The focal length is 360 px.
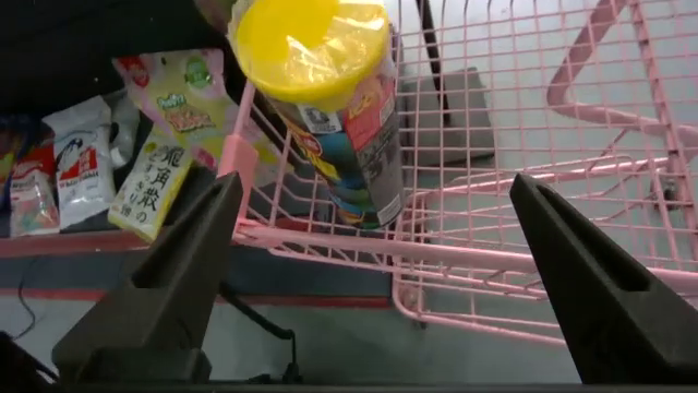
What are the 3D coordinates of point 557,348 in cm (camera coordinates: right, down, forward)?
(45.0, 32.0, 76.8)

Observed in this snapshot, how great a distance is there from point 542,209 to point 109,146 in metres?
0.712

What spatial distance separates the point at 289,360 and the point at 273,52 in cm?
87.8

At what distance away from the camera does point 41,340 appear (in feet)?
3.963

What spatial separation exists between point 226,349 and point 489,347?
0.653m

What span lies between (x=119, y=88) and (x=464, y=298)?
86.4cm

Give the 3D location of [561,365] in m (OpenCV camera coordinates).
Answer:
(0.450, 0.349, 0.757)

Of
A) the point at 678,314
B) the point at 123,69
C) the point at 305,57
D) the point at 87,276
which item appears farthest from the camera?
the point at 87,276

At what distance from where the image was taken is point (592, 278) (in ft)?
0.270

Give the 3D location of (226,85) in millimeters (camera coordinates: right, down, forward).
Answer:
(-126, -118, 377)

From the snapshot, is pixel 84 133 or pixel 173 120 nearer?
pixel 173 120

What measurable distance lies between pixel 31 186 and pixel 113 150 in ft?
0.641

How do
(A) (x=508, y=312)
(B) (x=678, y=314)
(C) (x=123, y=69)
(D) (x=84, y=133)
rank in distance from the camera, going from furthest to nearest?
(A) (x=508, y=312), (D) (x=84, y=133), (C) (x=123, y=69), (B) (x=678, y=314)

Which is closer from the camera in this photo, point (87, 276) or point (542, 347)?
point (542, 347)

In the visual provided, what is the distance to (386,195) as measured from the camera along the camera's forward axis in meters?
0.278

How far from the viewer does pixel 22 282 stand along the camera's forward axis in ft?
4.113

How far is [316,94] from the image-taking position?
0.152 m

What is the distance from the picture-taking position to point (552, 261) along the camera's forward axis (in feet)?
0.330

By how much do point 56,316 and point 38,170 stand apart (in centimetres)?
83.1

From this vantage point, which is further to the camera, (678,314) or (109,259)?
(109,259)

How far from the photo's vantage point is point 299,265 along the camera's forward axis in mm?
885

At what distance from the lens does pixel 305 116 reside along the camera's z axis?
16.7 centimetres

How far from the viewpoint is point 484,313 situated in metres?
0.825
